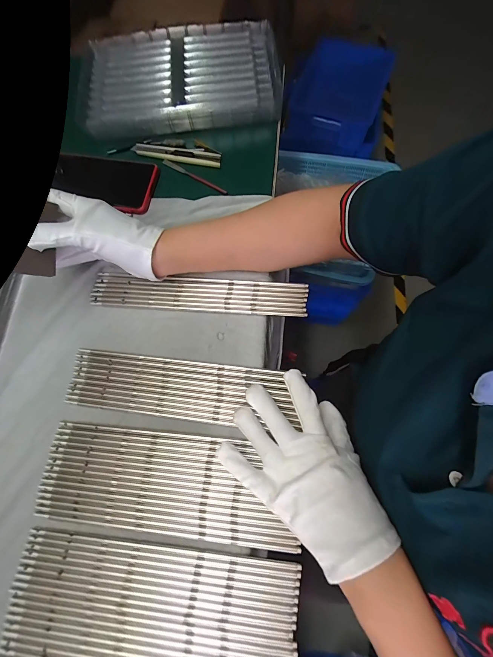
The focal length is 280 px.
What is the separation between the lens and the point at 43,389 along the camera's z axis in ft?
0.994

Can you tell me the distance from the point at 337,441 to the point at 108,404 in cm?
24.0

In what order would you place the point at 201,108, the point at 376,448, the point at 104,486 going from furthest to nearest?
the point at 201,108, the point at 104,486, the point at 376,448

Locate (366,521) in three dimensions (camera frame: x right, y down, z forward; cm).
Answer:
(9.0, 14.5, 20.8)

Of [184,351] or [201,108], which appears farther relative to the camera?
[201,108]

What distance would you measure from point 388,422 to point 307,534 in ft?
0.359

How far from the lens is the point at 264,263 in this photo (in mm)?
311

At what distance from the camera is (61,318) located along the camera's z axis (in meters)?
0.324

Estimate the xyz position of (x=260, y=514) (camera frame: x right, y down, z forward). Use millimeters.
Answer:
(13, 176, 260)

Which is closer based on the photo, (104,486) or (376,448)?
(376,448)

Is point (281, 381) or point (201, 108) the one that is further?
point (201, 108)

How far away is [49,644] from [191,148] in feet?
1.845

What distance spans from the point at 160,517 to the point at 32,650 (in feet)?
0.479

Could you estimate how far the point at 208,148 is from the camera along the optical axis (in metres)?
0.379

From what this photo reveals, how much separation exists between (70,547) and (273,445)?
216mm

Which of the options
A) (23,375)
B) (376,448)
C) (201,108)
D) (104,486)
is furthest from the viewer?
(201,108)

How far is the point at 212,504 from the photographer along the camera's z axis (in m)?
0.265

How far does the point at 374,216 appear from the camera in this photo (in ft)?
0.798

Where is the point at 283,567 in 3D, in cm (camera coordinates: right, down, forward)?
(3.3, 21.5, 24.8)

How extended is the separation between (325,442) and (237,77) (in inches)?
19.03

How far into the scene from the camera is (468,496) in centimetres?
16.9

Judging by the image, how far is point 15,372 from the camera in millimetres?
307

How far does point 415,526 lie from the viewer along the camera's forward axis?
0.665 feet
